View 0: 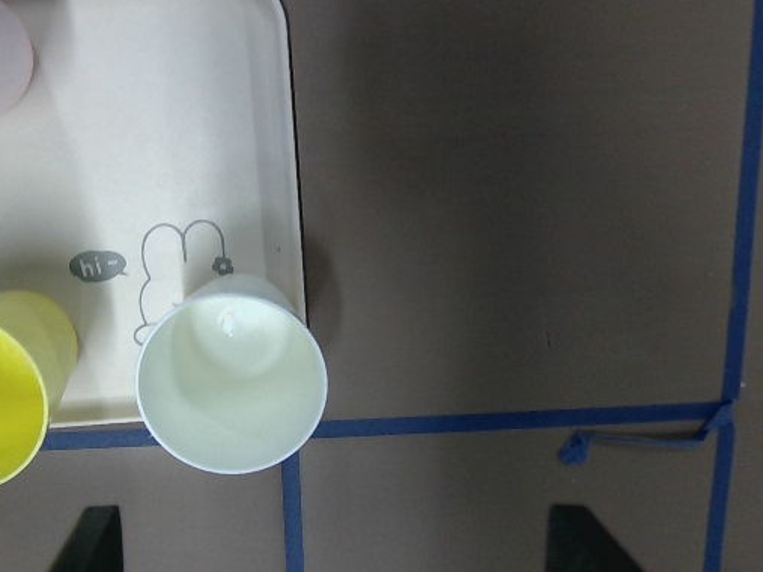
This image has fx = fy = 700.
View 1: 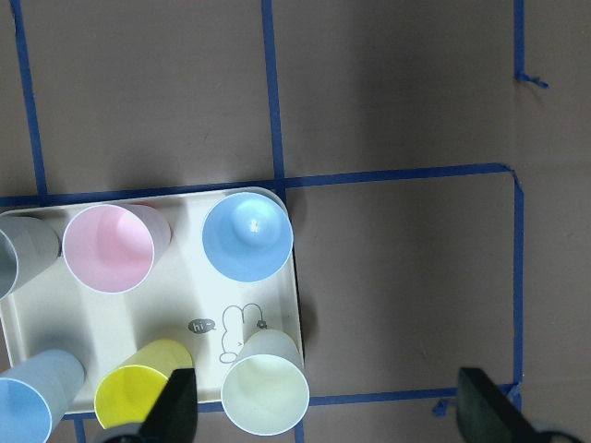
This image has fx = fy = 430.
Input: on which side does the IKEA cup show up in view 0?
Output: left
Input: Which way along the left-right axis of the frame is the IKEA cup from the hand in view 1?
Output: left
